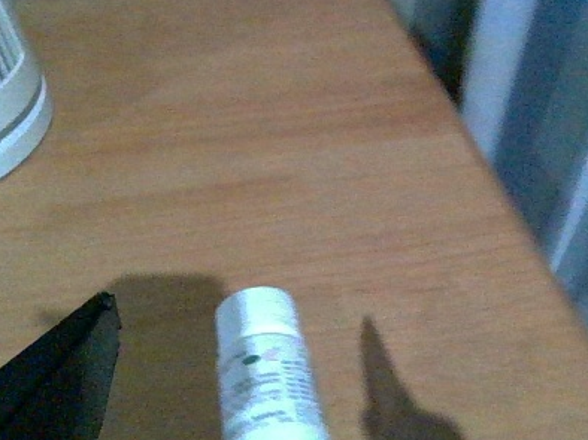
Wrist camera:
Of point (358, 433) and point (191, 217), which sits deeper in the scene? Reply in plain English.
Point (191, 217) is the more distant one.
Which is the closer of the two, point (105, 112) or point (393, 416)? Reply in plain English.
That would be point (393, 416).
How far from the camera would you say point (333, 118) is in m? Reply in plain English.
Somewhere near 0.356 m.
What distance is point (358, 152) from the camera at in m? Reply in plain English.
The depth is 0.332 m.
